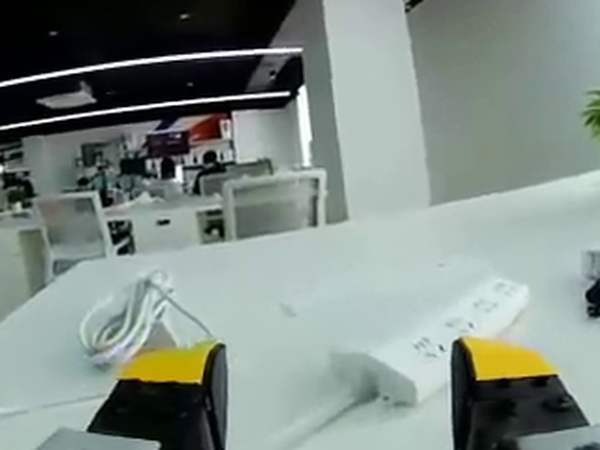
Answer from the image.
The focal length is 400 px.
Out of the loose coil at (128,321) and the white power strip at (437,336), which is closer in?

the white power strip

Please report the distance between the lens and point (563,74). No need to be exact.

roughly 2.1 m

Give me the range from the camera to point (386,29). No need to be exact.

roughly 2.8 m

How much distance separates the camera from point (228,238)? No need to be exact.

roughly 1.7 m

